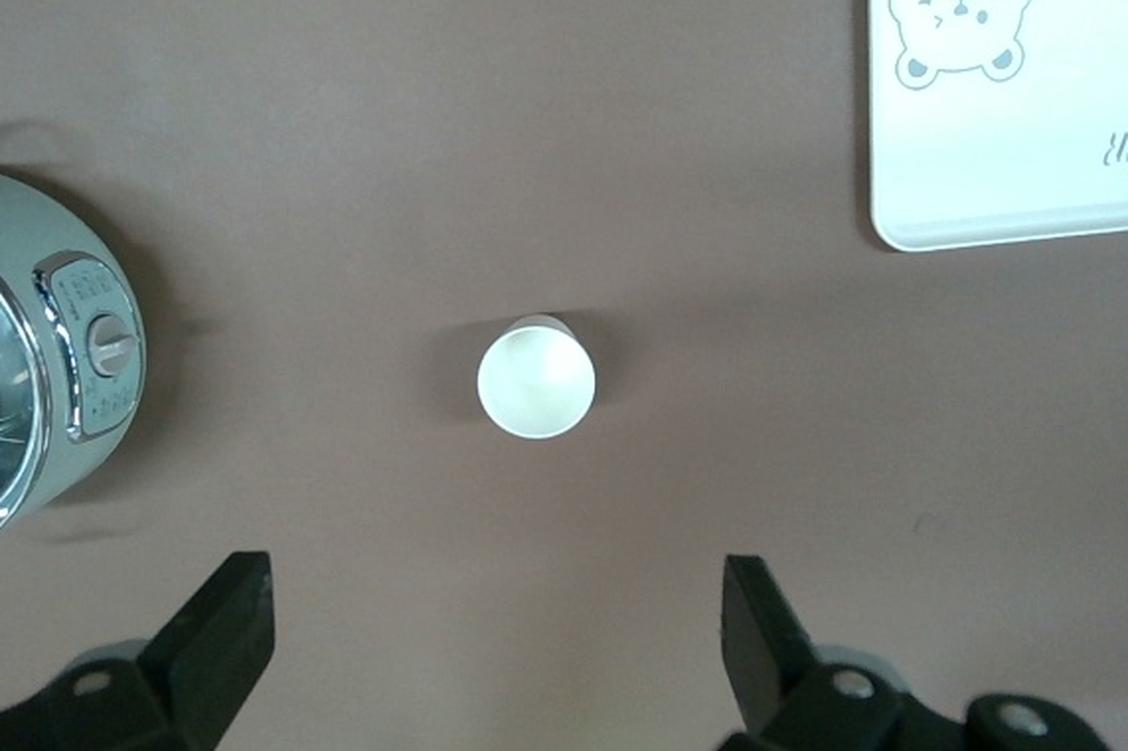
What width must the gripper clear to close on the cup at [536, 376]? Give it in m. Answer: roughly 0.077 m
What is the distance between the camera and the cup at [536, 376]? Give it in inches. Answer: roughly 19.7 in
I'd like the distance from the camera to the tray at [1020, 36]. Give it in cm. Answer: roughly 54.3 cm
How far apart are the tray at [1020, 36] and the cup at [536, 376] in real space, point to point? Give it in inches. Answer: roughly 16.6 in
